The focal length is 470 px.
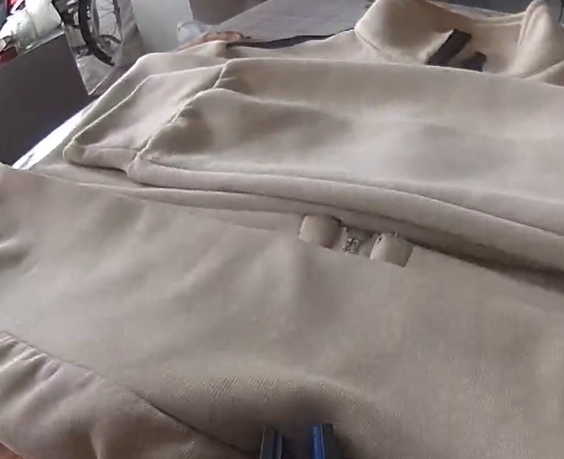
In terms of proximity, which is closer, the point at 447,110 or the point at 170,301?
the point at 170,301

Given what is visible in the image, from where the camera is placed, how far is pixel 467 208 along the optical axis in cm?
15.5

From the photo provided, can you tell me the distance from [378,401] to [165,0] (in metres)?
1.615

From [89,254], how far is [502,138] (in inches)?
7.71

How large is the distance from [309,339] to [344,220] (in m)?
0.058

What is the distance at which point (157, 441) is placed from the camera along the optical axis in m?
0.110

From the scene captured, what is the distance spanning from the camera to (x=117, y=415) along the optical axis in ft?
0.371

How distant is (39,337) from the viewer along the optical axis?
0.471 feet

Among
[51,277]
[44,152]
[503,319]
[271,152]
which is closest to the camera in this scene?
[503,319]

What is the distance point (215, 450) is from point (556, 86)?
25.7 cm

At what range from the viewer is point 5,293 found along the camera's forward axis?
0.545 feet

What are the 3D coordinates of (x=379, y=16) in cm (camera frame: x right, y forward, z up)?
(7.1, 32.6, 16.7)

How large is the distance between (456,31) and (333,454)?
1.040 ft

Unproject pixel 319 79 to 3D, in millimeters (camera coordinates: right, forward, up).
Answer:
(22, 270, 91)

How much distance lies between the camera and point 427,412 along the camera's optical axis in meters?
0.110

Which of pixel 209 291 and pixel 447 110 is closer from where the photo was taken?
pixel 209 291

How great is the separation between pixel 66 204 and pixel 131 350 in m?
0.104

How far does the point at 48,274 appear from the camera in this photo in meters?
0.172

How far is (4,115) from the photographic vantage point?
3.722ft

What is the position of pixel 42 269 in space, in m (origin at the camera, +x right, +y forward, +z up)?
(-0.100, 0.175, -0.012)

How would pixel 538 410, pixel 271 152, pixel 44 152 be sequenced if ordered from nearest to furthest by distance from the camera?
pixel 538 410
pixel 271 152
pixel 44 152

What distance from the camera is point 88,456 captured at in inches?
4.35

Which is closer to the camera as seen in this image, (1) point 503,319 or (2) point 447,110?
(1) point 503,319
